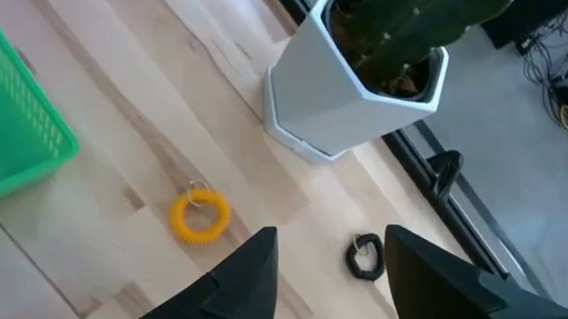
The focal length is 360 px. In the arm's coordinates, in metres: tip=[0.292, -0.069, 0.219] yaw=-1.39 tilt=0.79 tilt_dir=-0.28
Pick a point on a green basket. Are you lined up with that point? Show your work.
Green basket: pixel (12, 139)
Spot straight below the gripper: (203, 284)
Error right in the picture ~ -0.156 m
Error up in the picture ~ 0.100 m
Picture right, in the arm's axes = (cos(yaw), sin(yaw)) = (cos(-1.39), sin(-1.39)) = (0.180, -0.984)
Picture up, in the arm's axes = (-sin(yaw), cos(yaw)) = (0.984, 0.180)
Move = error right * picture right + error up * picture up = -0.156 * (0.180, -0.984) + 0.100 * (0.984, 0.180) = (0.070, 0.172) m
Goal = tip + move = (0.292, -0.069) + (0.070, 0.172) = (0.362, 0.103) m
Length of the move = sqrt(0.070**2 + 0.172**2) = 0.186 m
Lined up (within 0.02 m)? 0.186 >= 0.02, so no
